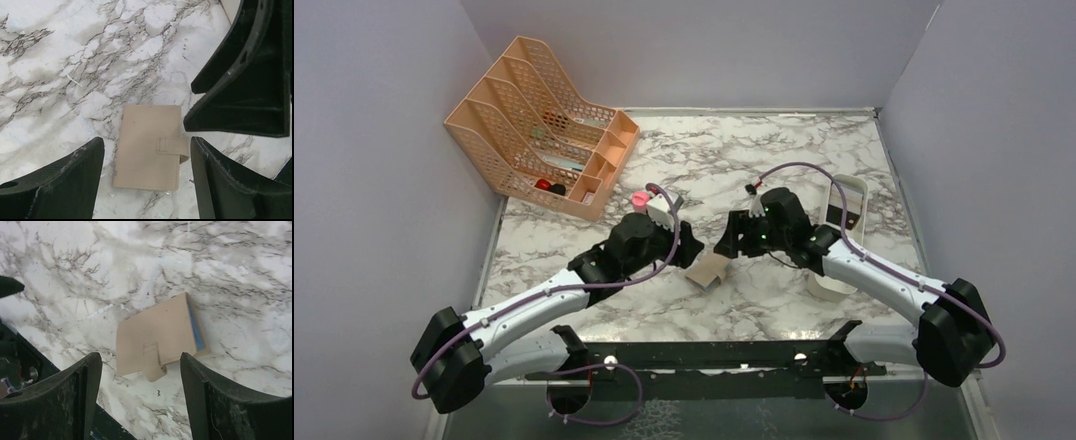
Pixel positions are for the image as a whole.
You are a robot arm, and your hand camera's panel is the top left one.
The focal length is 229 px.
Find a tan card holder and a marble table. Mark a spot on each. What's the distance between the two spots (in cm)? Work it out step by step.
Tan card holder: pixel (147, 149), depth ≈ 27.9 cm
Marble table: pixel (39, 63), depth ≈ 29.4 cm
Difference in the image plane ≈ 17.8 cm
Depth difference = 29.4 - 27.9 = 1.5 cm
Distance = √(difference in the image plane² + depth difference²) = √(17.8² + 1.5²) = 17.9 cm
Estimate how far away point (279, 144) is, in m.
0.39
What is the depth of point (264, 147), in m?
0.38
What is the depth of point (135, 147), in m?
0.28
